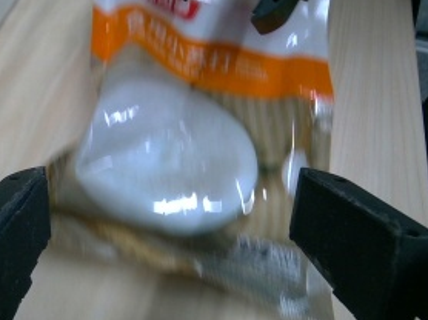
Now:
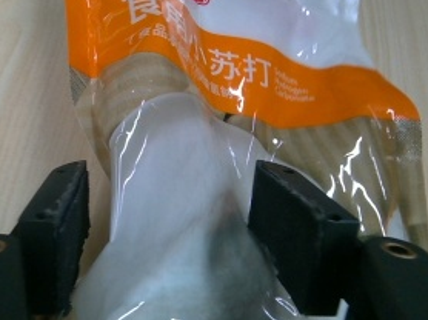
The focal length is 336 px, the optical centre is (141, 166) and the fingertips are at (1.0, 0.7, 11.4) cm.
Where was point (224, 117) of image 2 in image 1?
[190, 87]
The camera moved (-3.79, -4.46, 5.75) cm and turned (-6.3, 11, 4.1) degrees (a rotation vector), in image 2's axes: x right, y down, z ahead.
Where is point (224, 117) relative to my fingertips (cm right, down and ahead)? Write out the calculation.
Same point in image 1: (190, 87)
Lens distortion: small
Without the rotation = (190, 87) rotated by (6.3, -11, -4.1) degrees = (118, 46)
Disparity in x = 118 - 224 = -106 px
Pixels from centre = 118 - 141 = -23 px
Depth = (focal length · move right - pixels from centre · move ahead) / disparity = (336 · (-3.79) - (-23) · 5.75) / (-106) = (-1273.44 - (-132.25)) / (-106) = -1141.19 / (-106) = 10.8 cm
Right of the camera = (x - centre x) · depth / focal length = (224 - 141) · 10.8 / 336 = 2.7 cm
Down from the camera = (y - centre y) · depth / focal length = (117 - 166) · 10.8 / 336 = -1.6 cm
From the fingertips = (right, down, depth) - fingertips = (2.7, -1.6, 10.8) - (1.0, 0.7, 11.4) = (1.7, -2.3, -0.6) cm
Between the fingers? no
